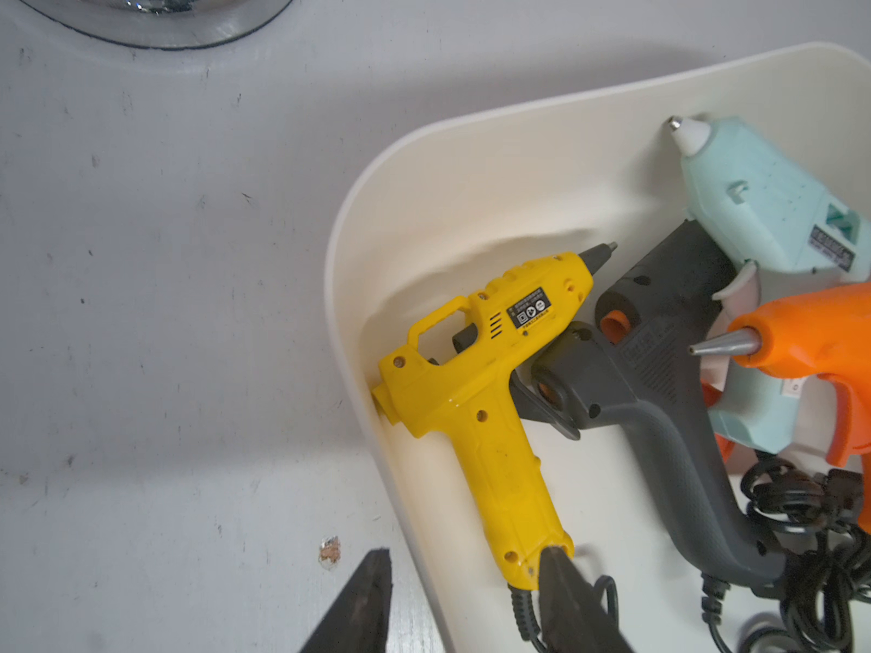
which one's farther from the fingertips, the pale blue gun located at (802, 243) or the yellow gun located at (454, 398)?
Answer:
the pale blue gun
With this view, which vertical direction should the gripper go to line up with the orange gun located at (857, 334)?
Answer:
up
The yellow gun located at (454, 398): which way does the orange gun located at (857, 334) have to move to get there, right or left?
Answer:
left
